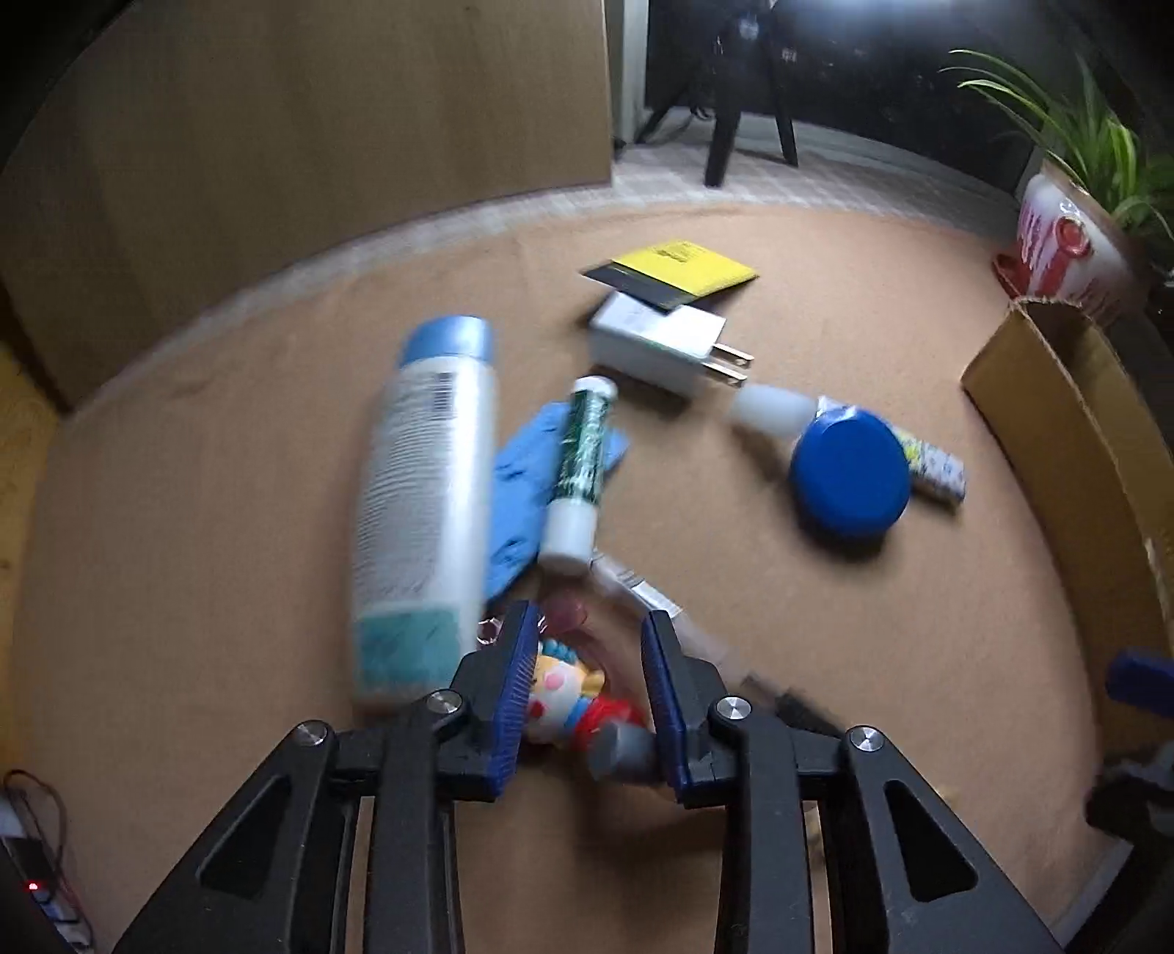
Q: If this picture were rotated 90 degrees clockwise, which of the yellow booklet or the blue card at x=521, y=483 would be further left?
A. the blue card
B. the yellow booklet
A: A. the blue card
Q: To decrease the gap between the blue lid and the white charger by moving only the blue lid, do I sweep it left or right in the image?
A. right
B. left
A: B. left
Q: Looking from the camera, where would a wedge on the white charger stop it from drifting sideways into the blue lid, left or right?
A. left
B. right
A: B. right
